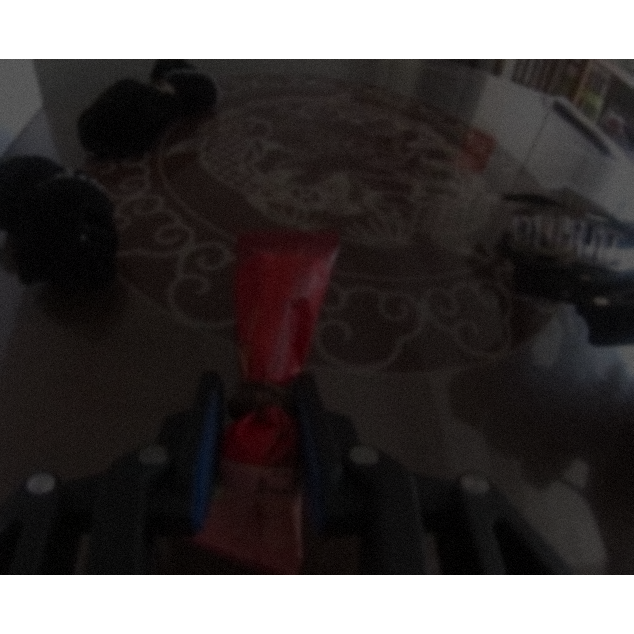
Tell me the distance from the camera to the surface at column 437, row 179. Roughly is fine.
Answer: roughly 24 centimeters
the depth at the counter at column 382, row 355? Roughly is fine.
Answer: roughly 15 centimeters
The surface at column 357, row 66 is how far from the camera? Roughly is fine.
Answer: roughly 38 centimeters
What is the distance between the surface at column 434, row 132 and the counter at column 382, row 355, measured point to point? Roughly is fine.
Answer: roughly 24 centimeters
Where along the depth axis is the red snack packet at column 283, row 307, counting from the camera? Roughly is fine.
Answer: roughly 12 centimeters
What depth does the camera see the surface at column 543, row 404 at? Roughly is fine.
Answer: roughly 15 centimeters
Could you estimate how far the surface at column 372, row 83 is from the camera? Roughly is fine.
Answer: roughly 34 centimeters
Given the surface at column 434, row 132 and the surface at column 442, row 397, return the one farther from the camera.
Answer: the surface at column 434, row 132
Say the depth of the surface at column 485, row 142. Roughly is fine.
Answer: roughly 30 centimeters
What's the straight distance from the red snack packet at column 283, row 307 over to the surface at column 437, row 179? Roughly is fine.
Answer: roughly 18 centimeters
